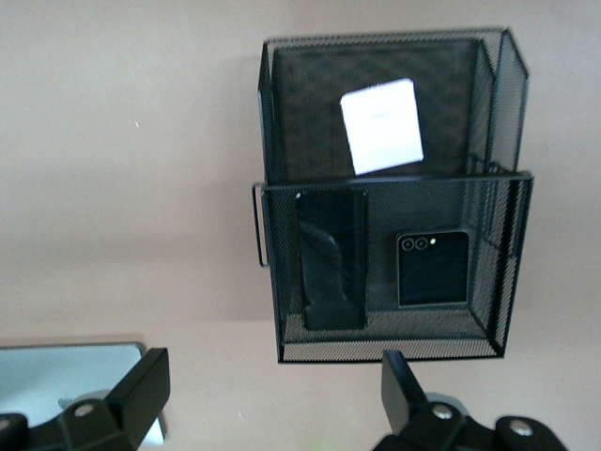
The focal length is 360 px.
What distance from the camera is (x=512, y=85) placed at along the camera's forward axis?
34.7 centimetres

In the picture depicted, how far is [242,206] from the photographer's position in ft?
1.644

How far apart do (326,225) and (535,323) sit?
405 millimetres

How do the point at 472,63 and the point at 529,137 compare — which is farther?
the point at 529,137

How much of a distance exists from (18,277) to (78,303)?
9.5 centimetres

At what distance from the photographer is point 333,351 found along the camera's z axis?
0.409m

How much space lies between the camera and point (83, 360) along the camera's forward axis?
0.591 meters

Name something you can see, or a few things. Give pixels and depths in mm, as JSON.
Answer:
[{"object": "basket", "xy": [508, 112], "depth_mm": 355}]

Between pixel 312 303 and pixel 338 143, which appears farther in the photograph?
pixel 338 143

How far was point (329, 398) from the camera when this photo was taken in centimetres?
60.7

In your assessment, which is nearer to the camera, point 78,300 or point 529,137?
point 529,137

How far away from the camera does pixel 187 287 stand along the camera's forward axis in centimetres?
54.7

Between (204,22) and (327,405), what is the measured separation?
597mm

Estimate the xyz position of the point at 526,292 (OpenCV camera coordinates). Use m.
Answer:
(0.328, 0.096, 0.529)

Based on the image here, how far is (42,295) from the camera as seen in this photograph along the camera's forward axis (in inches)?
22.02

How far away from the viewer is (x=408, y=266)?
369 millimetres

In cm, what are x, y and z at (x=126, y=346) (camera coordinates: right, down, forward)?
(-28.3, 19.1, 57.9)

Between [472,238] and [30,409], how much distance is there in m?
0.774
